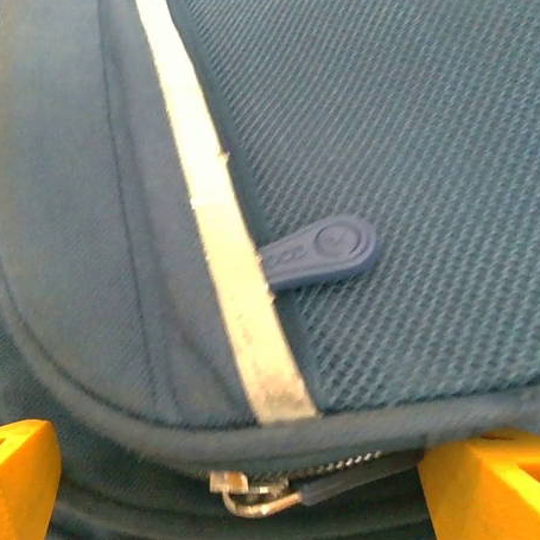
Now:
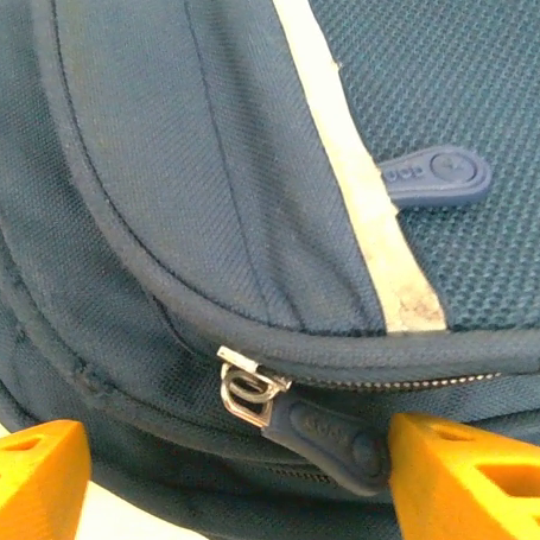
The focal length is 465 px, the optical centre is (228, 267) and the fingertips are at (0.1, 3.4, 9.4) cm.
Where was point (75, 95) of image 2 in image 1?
out of view
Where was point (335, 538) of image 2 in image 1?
out of view
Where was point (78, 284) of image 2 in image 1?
[27, 381]
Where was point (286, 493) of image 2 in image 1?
out of view
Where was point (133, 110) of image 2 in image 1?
[48, 231]
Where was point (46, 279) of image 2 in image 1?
[1, 377]
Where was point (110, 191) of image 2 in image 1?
[23, 313]
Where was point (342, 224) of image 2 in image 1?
[213, 321]
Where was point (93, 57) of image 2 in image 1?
[15, 189]
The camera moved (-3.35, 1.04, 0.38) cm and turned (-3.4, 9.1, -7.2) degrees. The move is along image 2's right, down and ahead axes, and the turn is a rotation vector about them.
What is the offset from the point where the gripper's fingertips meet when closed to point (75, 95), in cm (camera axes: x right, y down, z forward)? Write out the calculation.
Match in image 1: out of view, so can't triangulate
Depth by eye ≈ 8.7 cm
Right of the camera = (x - centre x) * depth / focal length = (75 - 228) * 8.7 / 465 = -2.9 cm
Down from the camera = (y - centre y) * depth / focal length = (95 - 267) * 8.7 / 465 = -3.2 cm
Offset = (right, down, depth) - fingertips = (-2.9, -3.2, 8.7) - (0.1, 3.4, 9.4) = (-3.0, -6.6, -0.7) cm
Between the fingers? no
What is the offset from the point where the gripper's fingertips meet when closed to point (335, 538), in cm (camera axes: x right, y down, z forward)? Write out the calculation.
Match in image 1: out of view, so can't triangulate
Depth by eye ≈ 10.6 cm
Right of the camera = (x - centre x) * depth / focal length = (335 - 228) * 10.6 / 465 = 2.4 cm
Down from the camera = (y - centre y) * depth / focal length = (538 - 267) * 10.6 / 465 = 6.2 cm
Offset = (right, down, depth) - fingertips = (2.4, 6.2, 10.6) - (0.1, 3.4, 9.4) = (2.3, 2.8, 1.2) cm
Between the fingers? no
